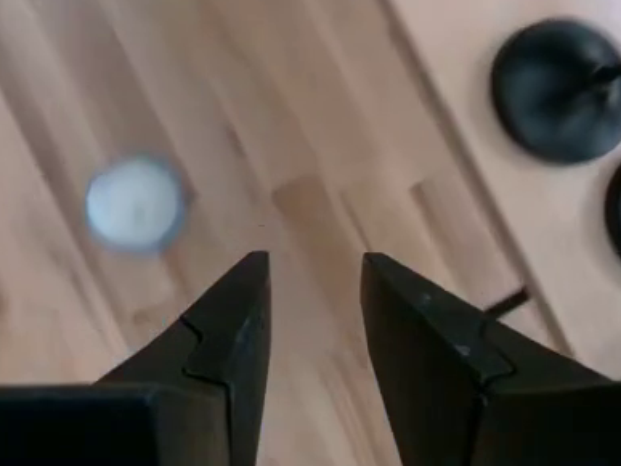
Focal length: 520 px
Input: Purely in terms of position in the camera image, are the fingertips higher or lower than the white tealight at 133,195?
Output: Lower
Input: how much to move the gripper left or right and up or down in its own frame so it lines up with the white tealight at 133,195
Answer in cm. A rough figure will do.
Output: Left by 10 cm, down by 7 cm
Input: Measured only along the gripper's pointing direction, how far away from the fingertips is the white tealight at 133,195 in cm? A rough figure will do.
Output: 21 cm
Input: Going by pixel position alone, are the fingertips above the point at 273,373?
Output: Yes
